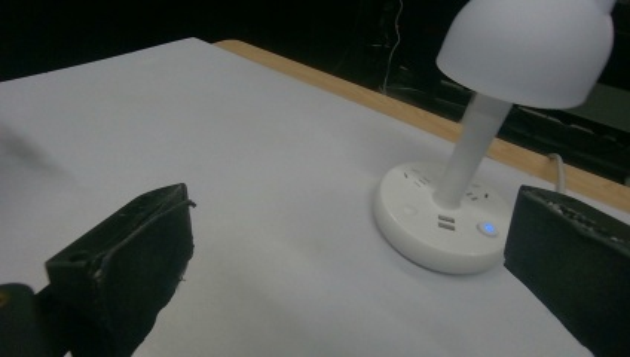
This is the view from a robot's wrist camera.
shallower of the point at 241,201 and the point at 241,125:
The point at 241,201.
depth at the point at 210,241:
10.2 inches.
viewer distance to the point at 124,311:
2.4 inches.
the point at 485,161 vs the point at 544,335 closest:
The point at 544,335.
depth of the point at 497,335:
8.7 inches.
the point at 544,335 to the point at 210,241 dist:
10.0 inches.
